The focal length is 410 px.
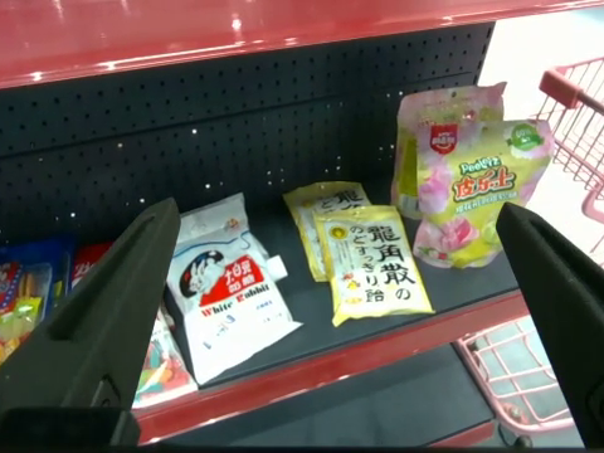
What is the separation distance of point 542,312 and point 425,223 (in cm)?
46.9

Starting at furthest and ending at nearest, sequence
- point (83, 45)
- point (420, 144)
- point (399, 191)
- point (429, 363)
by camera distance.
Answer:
point (429, 363) > point (399, 191) > point (420, 144) > point (83, 45)

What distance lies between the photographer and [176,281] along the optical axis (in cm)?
52.3

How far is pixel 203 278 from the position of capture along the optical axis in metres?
0.526

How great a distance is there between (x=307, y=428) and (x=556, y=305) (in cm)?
80.9

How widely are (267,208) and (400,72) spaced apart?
29.5 centimetres

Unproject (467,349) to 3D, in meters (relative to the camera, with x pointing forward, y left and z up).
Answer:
(0.894, -0.365, -0.271)

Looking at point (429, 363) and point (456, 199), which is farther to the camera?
point (429, 363)

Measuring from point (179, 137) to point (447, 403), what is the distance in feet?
2.395

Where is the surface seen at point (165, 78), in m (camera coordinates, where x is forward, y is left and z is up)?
(0.529, 0.173, 0.187)

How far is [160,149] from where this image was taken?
1.914 ft

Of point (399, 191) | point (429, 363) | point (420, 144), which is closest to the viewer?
point (420, 144)

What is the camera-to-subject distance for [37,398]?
0.067 m

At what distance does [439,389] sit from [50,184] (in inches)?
31.74

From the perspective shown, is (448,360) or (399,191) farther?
(448,360)

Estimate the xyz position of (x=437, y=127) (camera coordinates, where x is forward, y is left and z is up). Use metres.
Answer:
(0.502, -0.166, 0.120)

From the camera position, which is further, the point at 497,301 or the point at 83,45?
the point at 497,301

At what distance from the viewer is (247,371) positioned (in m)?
0.484

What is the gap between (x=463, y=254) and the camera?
569 mm

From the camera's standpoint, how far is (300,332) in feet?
1.697

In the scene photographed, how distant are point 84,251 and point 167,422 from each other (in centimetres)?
29.4

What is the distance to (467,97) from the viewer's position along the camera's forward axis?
0.562 m

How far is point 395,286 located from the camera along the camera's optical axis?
1.781 feet
